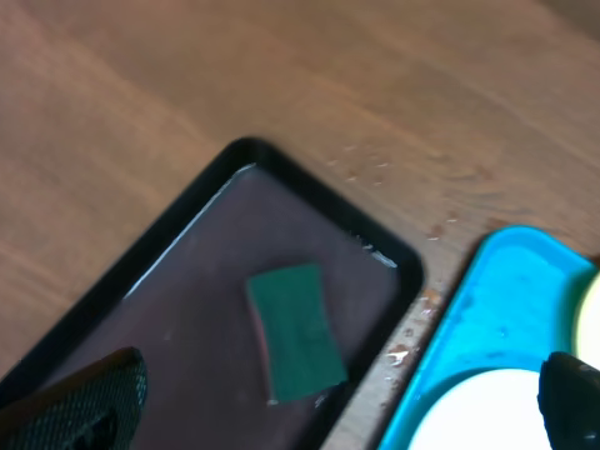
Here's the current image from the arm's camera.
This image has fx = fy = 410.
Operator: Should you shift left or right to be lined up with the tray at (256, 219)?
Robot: left
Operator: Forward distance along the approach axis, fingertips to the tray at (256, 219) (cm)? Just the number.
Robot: 23.7
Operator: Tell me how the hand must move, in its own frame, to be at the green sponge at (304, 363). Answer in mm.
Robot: left 27 / down 141 / forward 145
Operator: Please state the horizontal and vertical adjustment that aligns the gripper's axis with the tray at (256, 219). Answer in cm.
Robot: left 7.1 / down 7.2
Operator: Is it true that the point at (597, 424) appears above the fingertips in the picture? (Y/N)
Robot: N
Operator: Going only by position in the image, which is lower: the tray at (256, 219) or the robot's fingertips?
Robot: the robot's fingertips
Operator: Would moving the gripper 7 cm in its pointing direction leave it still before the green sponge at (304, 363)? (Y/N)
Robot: Y
